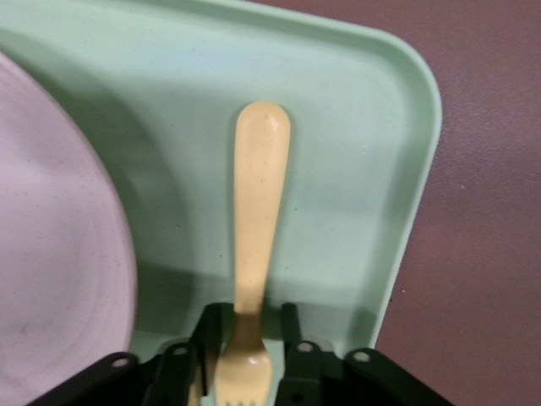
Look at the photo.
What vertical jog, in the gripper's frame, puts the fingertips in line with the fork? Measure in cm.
Up: 9 cm
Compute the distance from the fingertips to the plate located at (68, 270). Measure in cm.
Roughly 9 cm
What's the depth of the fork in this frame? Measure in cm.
Roughly 12 cm
